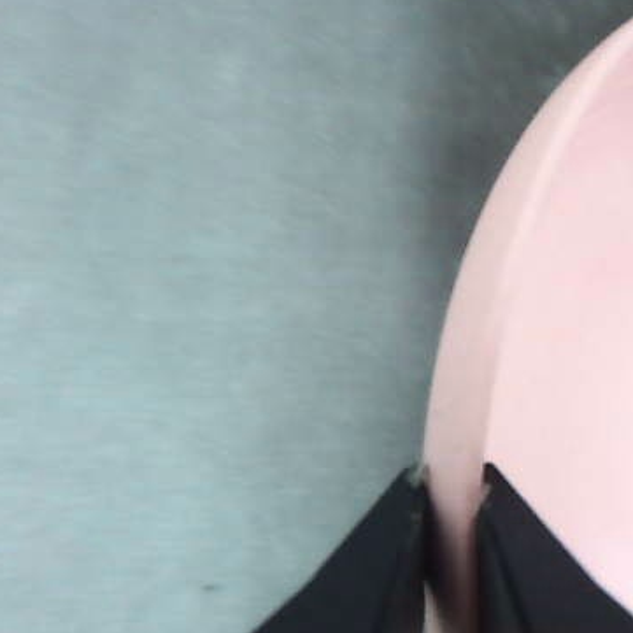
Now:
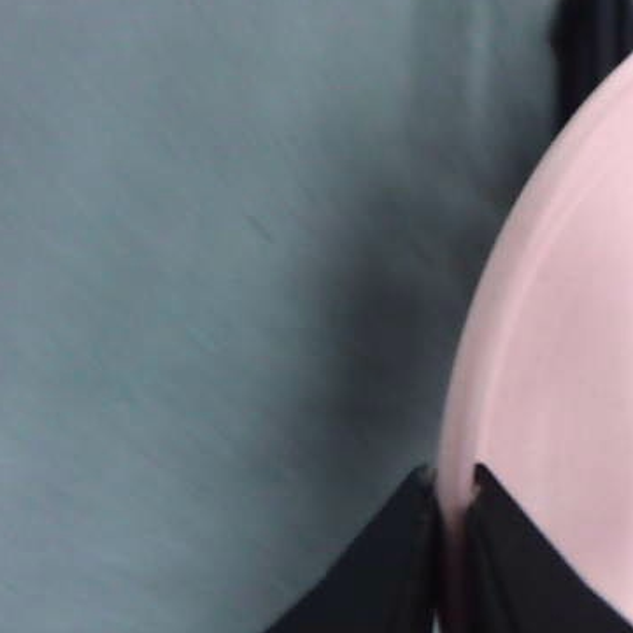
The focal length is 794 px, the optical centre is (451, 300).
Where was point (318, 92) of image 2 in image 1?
[266, 384]
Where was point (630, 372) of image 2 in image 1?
out of view
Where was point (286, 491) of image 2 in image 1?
out of view
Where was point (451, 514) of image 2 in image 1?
moved
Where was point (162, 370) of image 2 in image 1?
out of view
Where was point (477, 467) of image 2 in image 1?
on the gripper
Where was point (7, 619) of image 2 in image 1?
out of view
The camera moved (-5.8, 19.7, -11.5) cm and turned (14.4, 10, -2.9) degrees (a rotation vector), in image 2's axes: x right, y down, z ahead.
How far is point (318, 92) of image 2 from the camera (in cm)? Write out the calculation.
Same point in image 1: (266, 384)
Lens distortion: small
With the camera's turn undone = (266, 384) rotated by (-14.4, -10, 2.9) degrees = (84, 594)
Disparity in y = 594 − 92 = 502 px
Pixels from centre = 594 − 300 = 294 px
Depth = (focal length × move down − pixels from centre × move ahead) / disparity = (794 × 19.7 − 294 × (-11.5)) / 502 = (15641.8 − (-3381)) / 502 = 19022.8 / 502 = 37.9 cm
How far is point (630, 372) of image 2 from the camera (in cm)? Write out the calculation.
Same point in image 1: out of view, so can't triangulate
Estimated depth ≈ 18.3 cm
